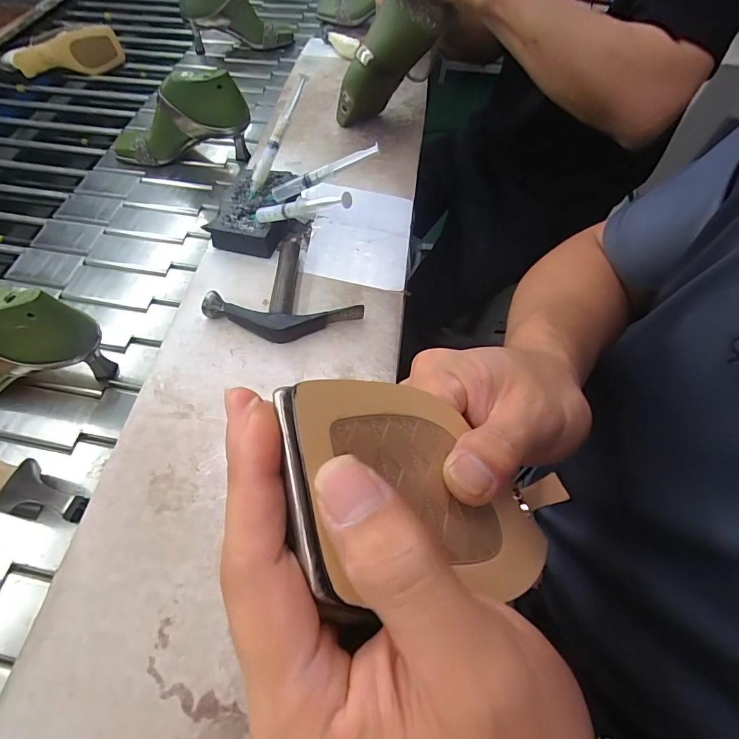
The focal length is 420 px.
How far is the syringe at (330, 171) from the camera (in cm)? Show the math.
Edge pixels: (271, 199), (376, 143)
Physical size ~ 14.0 cm
Size in pixels = sqrt((376 - 271)**2 + (199 - 143)**2) = 119 px
Distance from the camera = focal length * physical size / size in pixels = 420 * 14.0 / 119 = 49.4 cm
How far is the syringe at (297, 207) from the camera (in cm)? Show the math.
Edge pixels: (255, 218), (352, 202)
Physical size ~ 10.7 cm
Size in pixels = sqrt((352 - 255)**2 + (218 - 202)**2) = 98 px
Distance from the camera = focal length * physical size / size in pixels = 420 * 10.7 / 98 = 45.9 cm
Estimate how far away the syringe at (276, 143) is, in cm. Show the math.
Edge pixels: (303, 75), (250, 195)
Physical size ~ 16.3 cm
Size in pixels = sqrt((303 - 250)**2 + (195 - 75)**2) = 131 px
Distance from the camera = focal length * physical size / size in pixels = 420 * 16.3 / 131 = 52.3 cm
